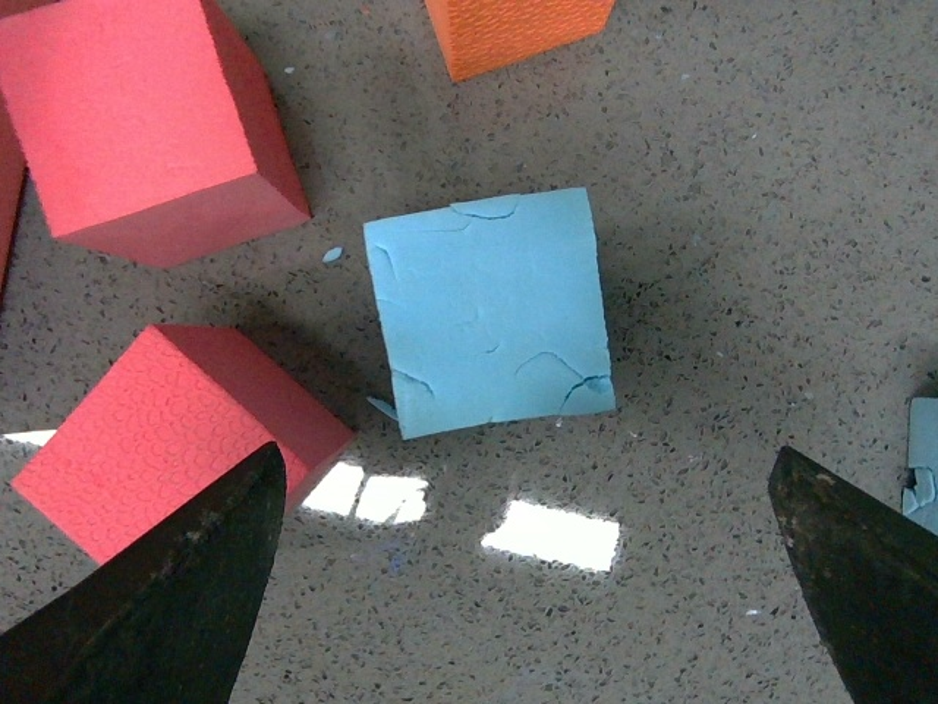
**Question:** For my lab report, what is the width of the light-blue foam cube at [491, 311] (inches)? Roughly is fine.
**Answer:** around 2in

**Question:** Tell me the distance from the camera to the orange foam cube at [513, 30]. Report lengths in inches. Roughly is fine.
**Answer:** around 8in

